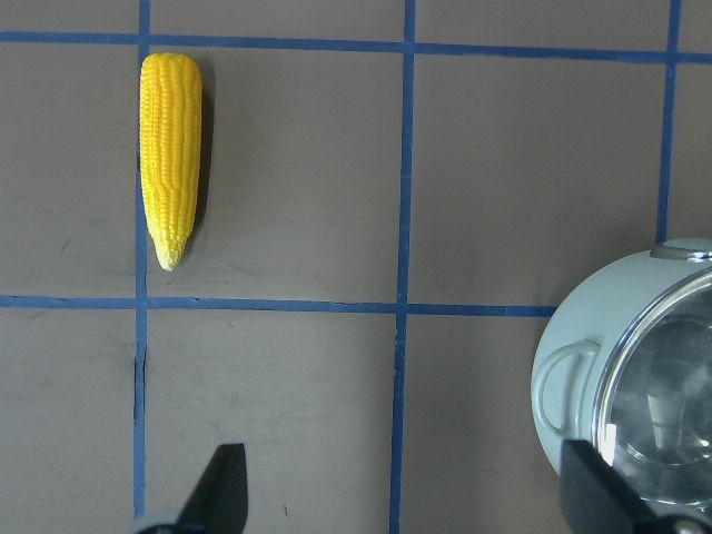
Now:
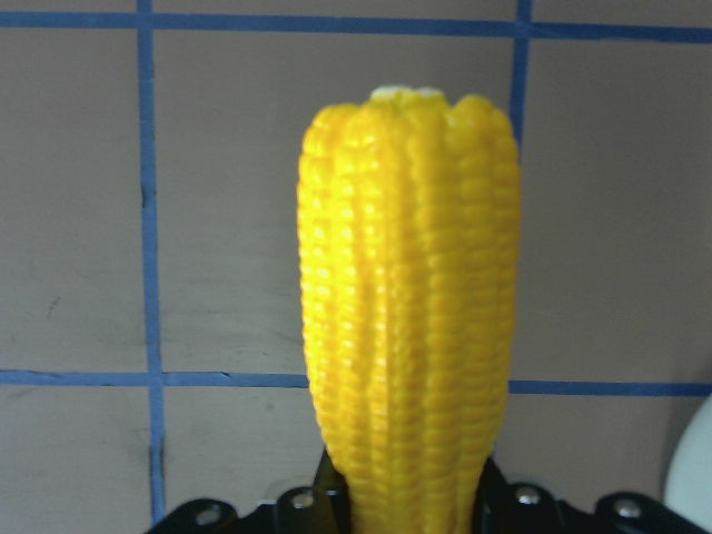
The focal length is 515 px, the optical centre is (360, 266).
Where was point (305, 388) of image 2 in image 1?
[256, 310]
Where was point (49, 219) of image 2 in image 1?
[68, 180]
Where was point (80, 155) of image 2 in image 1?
[94, 133]
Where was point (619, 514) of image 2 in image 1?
on the gripper
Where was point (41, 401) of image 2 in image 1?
[52, 321]
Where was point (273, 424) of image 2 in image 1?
[231, 339]
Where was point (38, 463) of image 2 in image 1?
[45, 373]
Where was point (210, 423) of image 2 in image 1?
[182, 338]
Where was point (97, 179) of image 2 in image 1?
[105, 150]
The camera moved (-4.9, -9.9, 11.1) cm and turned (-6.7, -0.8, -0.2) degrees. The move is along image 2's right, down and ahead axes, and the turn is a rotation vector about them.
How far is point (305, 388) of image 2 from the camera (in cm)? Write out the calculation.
Match in image 1: (256, 310)
Lens distortion: small
Without the rotation = (256, 310) rotated by (6.7, 0.8, 0.2) degrees = (264, 249)
Parallax in y = 249 - 388 = -139 px
Pixels from centre = 249 - 266 = -17 px
Depth = (focal length * move down - pixels from centre * move ahead) / parallax = (515 * (-9.9) - (-17) * 11.1) / (-139) = (-5098.5 - (-188.7)) / (-139) = -4909.8 / (-139) = 35.3 cm
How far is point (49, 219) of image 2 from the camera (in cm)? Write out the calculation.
Match in image 1: (68, 180)
Lens distortion: small
Without the rotation = (68, 180) rotated by (6.7, 0.8, 0.2) degrees = (70, 116)
Parallax in y = 116 - 219 = -103 px
Pixels from centre = 116 - 266 = -150 px
Depth = (focal length * move down - pixels from centre * move ahead) / parallax = (515 * (-9.9) - (-150) * 11.1) / (-103) = (-5098.5 - (-1665)) / (-103) = -3433.5 / (-103) = 33.3 cm
